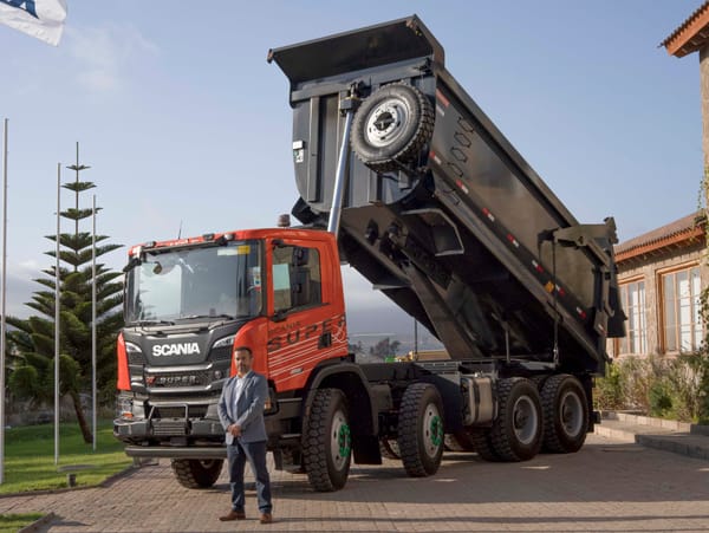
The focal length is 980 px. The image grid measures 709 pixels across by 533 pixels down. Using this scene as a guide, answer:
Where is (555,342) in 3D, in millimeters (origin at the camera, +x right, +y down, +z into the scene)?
(2982, 1119, 14438)

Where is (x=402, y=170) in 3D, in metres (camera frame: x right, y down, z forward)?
(0.58, -1.17, 11.88)

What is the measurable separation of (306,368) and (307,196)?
304cm

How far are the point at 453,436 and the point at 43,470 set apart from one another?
22.3 ft

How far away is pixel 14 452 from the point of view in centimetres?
2380

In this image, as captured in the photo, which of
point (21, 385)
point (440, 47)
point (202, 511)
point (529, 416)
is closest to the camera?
point (202, 511)

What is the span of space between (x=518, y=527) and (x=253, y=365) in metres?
3.10

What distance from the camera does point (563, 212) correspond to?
14.1 metres

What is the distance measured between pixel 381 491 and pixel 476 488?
106 cm

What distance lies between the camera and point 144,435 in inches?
399

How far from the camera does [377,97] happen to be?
11945 millimetres

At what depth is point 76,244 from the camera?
31766 millimetres

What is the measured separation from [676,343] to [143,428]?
14.8m

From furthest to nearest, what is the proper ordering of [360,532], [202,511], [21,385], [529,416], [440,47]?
[21,385] > [529,416] > [440,47] > [202,511] > [360,532]

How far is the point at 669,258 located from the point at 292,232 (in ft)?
44.9

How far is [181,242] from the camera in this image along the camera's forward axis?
1055 cm

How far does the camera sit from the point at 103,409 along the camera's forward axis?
37.5m

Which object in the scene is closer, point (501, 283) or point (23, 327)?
point (501, 283)

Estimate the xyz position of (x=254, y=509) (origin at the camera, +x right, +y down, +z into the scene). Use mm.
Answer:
(-992, 2417, 9688)

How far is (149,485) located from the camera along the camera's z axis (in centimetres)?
1230

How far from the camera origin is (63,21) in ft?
40.0

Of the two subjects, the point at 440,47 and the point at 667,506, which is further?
the point at 440,47
